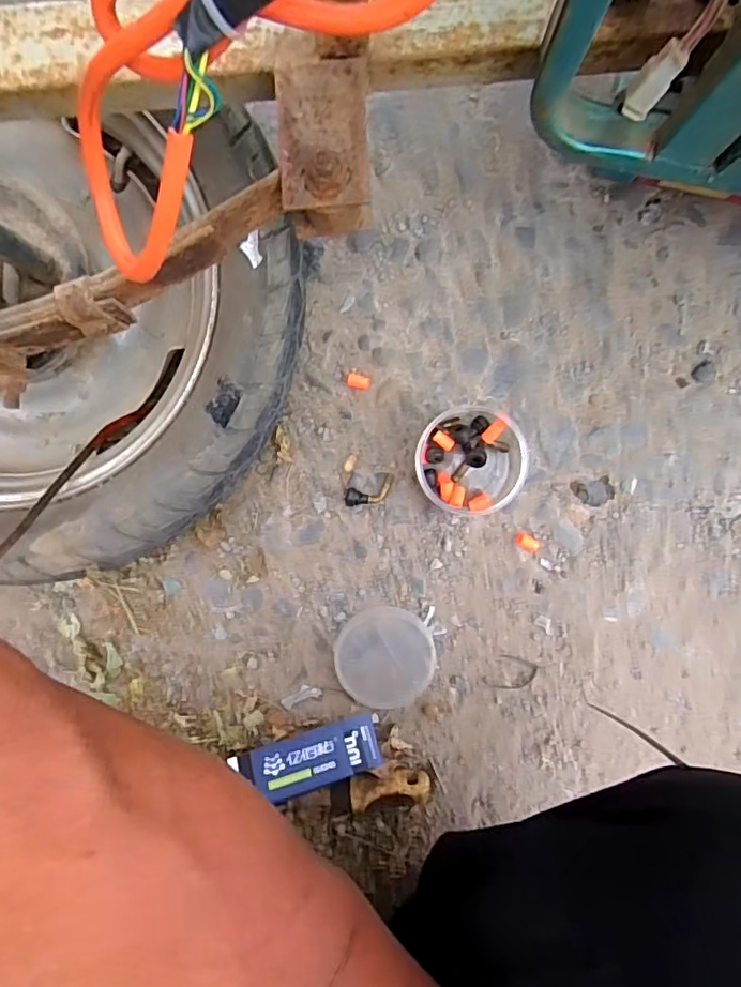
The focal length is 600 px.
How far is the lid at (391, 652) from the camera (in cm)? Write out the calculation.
Opposite edges: (384, 605), (384, 711)
Actual span ≈ 8.6 cm
Span in pixels = 711 - 605 = 106 px
Depth = focal length × actual span / span in pixels = 600 × 8.6 / 106 = 48.7 cm
